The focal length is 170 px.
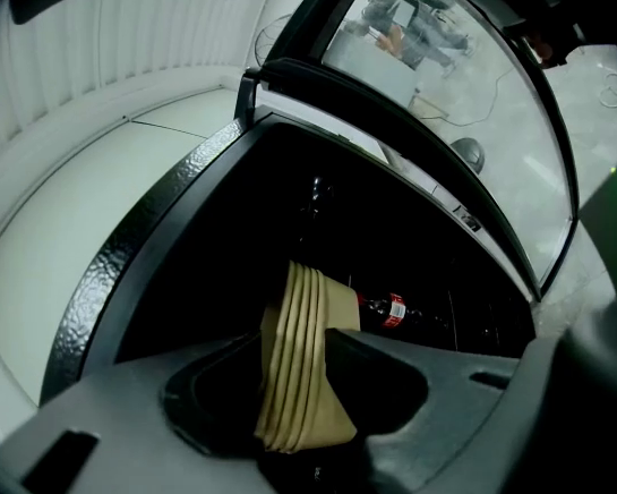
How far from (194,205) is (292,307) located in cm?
9.7

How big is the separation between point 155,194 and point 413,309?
0.36 metres

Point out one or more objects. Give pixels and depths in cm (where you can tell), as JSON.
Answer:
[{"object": "cola bottle", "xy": [393, 312], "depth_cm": 24.8}, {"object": "container", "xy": [303, 357]}]

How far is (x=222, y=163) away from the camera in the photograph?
9.0 centimetres

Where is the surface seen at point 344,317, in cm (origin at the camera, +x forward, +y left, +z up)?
(14.6, -3.3, -6.3)

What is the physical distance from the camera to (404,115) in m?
0.13

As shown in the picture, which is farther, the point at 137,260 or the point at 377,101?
the point at 377,101

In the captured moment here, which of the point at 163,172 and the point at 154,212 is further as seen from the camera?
the point at 163,172

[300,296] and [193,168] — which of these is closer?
[193,168]

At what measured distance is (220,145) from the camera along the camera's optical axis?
0.10 meters

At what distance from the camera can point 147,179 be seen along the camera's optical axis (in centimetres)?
67.5

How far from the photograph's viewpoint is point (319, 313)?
0.439 feet

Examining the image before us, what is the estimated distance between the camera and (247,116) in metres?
0.13

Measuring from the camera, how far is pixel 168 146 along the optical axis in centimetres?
85.1

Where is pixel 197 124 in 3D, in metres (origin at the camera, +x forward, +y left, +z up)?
(1.107, 0.936, 1.069)

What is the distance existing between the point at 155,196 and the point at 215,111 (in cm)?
208.7

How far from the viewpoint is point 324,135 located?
16.0 centimetres
